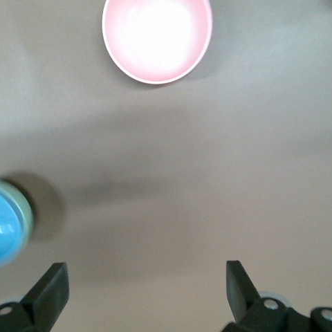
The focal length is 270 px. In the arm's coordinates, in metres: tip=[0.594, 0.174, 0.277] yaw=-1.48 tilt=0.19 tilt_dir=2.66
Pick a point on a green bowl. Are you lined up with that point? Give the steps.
Green bowl: at (28, 213)
Going straight down, the gripper lands at: (175, 158)
Offset right in the image ≈ -0.246 m
Offset up in the image ≈ -0.094 m
Image right, in the arm's axes = (cos(yaw), sin(yaw)) = (cos(-1.48), sin(-1.48)) = (0.091, -0.996)
Image up, in the arm's axes = (-sin(yaw), cos(yaw)) = (0.996, 0.091)
Move = offset right × image right + offset up × image up = -0.246 × (0.091, -0.996) + (-0.094) × (0.996, 0.091) = (-0.116, 0.236) m
Target = tip + move = (0.594, 0.174) + (-0.116, 0.236) = (0.478, 0.410) m
Distance to move = √((-0.116)² + 0.236²) = 0.263 m
Lined up (within 0.02 m)? 0.263 ≥ 0.02, so no
